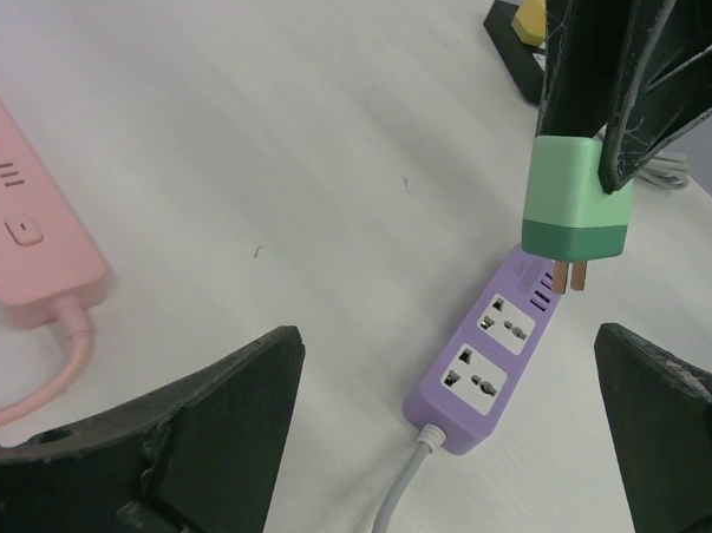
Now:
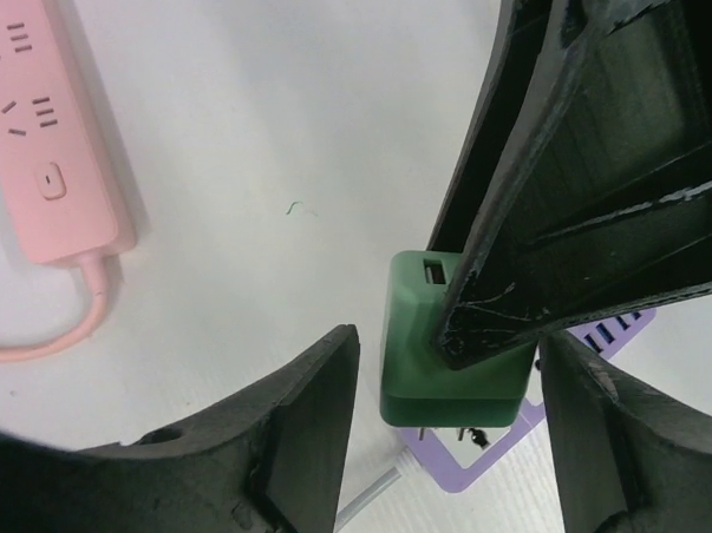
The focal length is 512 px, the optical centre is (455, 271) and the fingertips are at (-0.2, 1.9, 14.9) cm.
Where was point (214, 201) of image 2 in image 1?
[180, 253]
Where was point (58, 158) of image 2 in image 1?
[30, 211]
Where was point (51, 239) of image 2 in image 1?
[30, 281]
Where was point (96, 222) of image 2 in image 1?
[79, 263]
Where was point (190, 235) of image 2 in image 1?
[162, 284]
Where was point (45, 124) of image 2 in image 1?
[10, 184]
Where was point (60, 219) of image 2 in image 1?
[39, 262]
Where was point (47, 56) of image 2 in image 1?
[6, 131]
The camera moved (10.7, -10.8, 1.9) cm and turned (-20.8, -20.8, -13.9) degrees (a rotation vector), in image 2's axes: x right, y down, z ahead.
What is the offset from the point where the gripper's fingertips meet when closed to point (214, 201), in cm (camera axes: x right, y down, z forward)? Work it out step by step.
Same point in image 1: (180, 253)
Lens distortion: small
With the camera's turn undone = (180, 253) rotated by (20.8, 20.8, 13.9) degrees = (407, 25)
Parallax in x = 407 − 214 = 193 px
Pixels from centre = 407 − 455 = -48 px
Depth = (focal length × move right − pixels from centre × move ahead) / parallax = (512 × 10.7 − (-48) × 1.9) / 193 = (5478.4 − (-91.2)) / 193 = 5569.6 / 193 = 28.9 cm
Right of the camera = (x − centre x) × depth / focal length = (214 − 455) × 28.9 / 512 = -13.6 cm
Down from the camera = (y − centre y) × depth / focal length = (201 − 271) × 28.9 / 512 = -4.0 cm
From the fingertips = (right, down, depth) − fingertips = (-13.6, -4.0, 28.9) − (-0.2, 1.9, 14.9) = (-13.4, -5.9, 14.0) cm
Between the fingers? no
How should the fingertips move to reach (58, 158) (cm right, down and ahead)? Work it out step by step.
Same point in image 1: (30, 211)
Lens distortion: small
With the camera's turn undone = (30, 211) rotated by (20.8, 20.8, 13.9) degrees = (290, -39)
Parallax in x = 290 − 58 = 232 px
Pixels from centre = 290 − 455 = -165 px
Depth = (focal length × move right − pixels from centre × move ahead) / parallax = (512 × 10.7 − (-165) × 1.9) / 232 = (5478.4 − (-313.5)) / 232 = 5791.9 / 232 = 25.0 cm
Right of the camera ≈ -19.7 cm
Down from the camera ≈ -5.6 cm
From the fingertips = (right, down, depth) − fingertips = (-19.7, -5.6, 25.0) − (-0.2, 1.9, 14.9) = (-19.5, -7.5, 10.1) cm
Between the fingers? no
